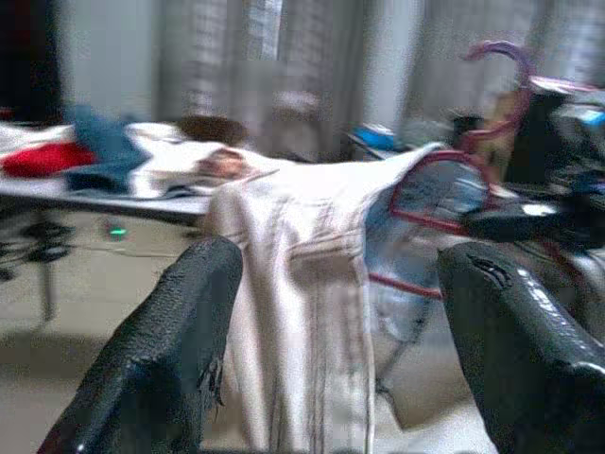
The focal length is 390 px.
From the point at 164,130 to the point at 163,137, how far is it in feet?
0.053

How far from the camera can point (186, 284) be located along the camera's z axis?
2.85 inches

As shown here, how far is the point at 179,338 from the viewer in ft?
0.203

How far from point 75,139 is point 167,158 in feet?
0.670

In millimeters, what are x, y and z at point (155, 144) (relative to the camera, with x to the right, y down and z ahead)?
(-330, -188, 833)

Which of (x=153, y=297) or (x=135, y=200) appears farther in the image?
(x=135, y=200)

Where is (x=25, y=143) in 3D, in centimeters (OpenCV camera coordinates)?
(-63.1, -19.6, 84.7)

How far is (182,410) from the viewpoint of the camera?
64 mm

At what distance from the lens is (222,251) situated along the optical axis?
3.65 inches

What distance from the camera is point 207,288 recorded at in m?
0.076

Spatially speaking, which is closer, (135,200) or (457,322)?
(457,322)

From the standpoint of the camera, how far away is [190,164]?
2.520 ft

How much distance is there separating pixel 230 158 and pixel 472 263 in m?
0.804

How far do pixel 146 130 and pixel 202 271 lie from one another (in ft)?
2.800

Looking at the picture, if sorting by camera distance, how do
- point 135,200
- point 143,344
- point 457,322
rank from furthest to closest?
point 135,200 → point 457,322 → point 143,344

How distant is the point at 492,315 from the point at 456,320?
0.018 metres

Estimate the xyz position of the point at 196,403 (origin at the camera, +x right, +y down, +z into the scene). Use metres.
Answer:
(-0.020, 0.031, 0.068)

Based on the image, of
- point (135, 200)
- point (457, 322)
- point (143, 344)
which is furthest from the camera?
point (135, 200)

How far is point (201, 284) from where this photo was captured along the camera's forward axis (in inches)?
2.94

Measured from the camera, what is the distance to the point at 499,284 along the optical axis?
0.074 meters

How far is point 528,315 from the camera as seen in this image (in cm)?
6.6

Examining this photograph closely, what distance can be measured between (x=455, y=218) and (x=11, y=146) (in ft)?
3.125
